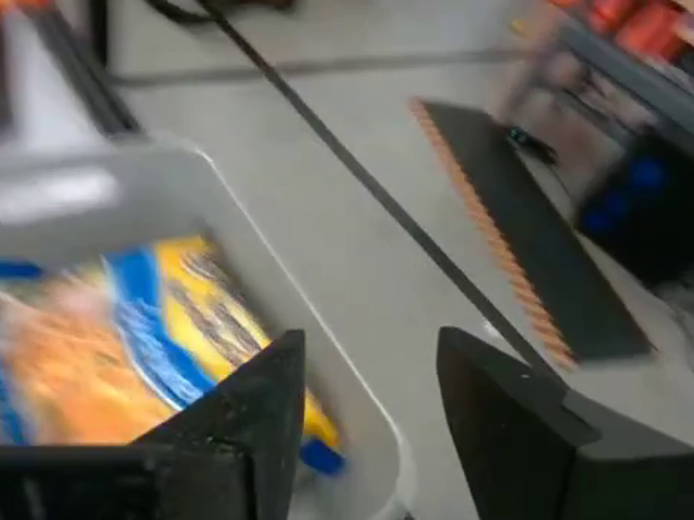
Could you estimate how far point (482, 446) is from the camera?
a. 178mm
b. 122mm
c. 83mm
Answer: c
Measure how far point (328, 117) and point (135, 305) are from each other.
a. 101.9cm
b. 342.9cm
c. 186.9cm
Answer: c
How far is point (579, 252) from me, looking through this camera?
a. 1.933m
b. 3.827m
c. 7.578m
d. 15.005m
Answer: a
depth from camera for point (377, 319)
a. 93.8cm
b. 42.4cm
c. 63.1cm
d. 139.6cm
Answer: d
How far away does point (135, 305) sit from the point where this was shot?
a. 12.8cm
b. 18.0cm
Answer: b
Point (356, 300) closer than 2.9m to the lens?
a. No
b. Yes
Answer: b
